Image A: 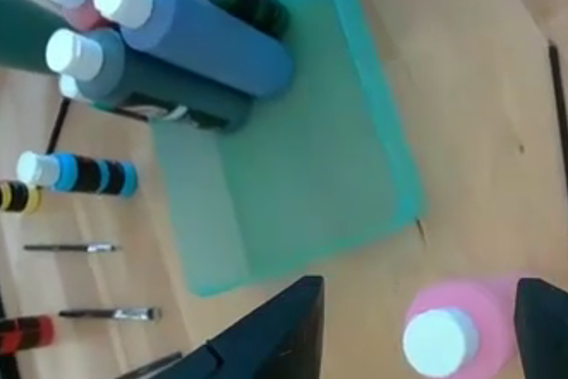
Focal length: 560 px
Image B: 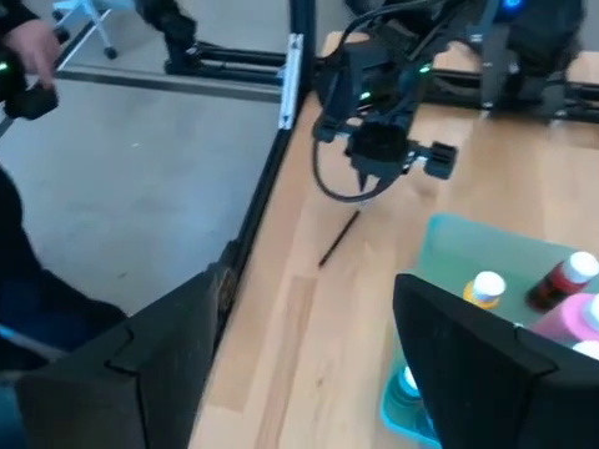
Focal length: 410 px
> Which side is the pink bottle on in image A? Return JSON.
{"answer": "right"}
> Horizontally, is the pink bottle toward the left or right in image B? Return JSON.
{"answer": "right"}
